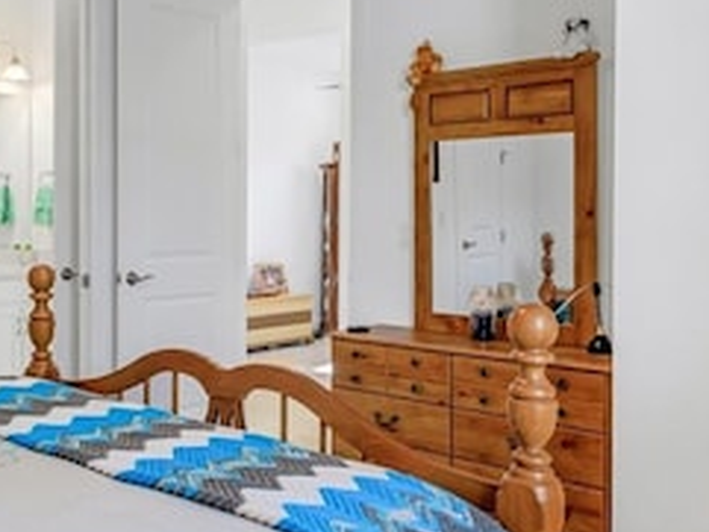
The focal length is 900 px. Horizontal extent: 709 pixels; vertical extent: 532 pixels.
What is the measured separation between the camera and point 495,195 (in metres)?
3.66

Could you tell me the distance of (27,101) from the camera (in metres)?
5.45

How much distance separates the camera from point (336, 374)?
3633 mm

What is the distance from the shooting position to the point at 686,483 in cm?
241

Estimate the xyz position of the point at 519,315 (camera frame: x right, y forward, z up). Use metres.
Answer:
(0.30, 1.79, -0.09)

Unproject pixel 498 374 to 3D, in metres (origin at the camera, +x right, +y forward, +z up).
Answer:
(0.46, 3.23, -0.36)

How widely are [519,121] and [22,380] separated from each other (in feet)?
6.98

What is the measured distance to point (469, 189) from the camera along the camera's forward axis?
3.73 metres

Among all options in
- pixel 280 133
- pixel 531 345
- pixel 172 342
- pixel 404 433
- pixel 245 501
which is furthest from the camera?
pixel 280 133

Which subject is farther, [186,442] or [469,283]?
[469,283]

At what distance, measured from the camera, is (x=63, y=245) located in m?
3.89

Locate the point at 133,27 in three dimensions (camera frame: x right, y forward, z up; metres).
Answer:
(-0.98, 3.84, 1.06)

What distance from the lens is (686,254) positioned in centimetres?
237

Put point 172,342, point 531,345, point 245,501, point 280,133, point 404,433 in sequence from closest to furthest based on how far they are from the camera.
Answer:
point 245,501 → point 531,345 → point 404,433 → point 172,342 → point 280,133

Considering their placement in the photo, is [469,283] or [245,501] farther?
[469,283]

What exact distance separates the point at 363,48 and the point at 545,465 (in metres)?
2.61

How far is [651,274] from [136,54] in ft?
7.94

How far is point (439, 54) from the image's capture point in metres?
3.78

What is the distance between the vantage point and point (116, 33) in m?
3.80

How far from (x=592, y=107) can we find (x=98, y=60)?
202 centimetres

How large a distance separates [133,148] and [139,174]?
0.40 feet

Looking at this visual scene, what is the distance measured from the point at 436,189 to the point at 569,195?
1.76 feet
